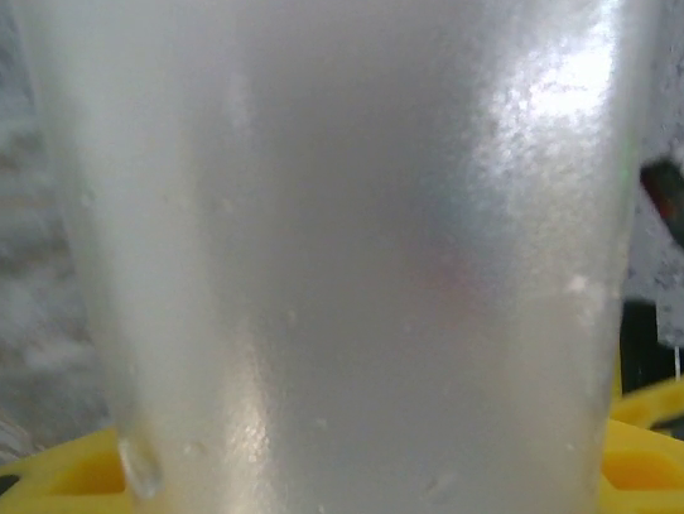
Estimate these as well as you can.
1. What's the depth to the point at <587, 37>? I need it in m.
approx. 0.05 m
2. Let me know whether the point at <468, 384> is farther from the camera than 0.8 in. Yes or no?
yes
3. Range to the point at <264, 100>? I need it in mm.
approx. 48 mm
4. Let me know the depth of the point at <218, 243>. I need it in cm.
approx. 5 cm
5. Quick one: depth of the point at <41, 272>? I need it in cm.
approx. 35 cm
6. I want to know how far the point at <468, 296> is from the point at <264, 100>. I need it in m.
approx. 0.03 m
